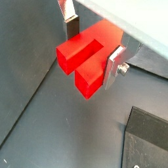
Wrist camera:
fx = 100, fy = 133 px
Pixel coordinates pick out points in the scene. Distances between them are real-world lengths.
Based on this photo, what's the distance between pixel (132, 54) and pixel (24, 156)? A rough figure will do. 21 cm
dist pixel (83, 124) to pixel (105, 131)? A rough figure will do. 5 cm
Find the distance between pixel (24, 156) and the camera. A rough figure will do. 18 cm
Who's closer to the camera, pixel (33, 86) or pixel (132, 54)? pixel (132, 54)
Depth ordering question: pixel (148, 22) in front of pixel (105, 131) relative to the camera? yes
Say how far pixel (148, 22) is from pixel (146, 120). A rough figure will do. 17 cm
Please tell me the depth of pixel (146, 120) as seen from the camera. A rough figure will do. 19 cm
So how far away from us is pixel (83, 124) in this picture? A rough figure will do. 21 cm
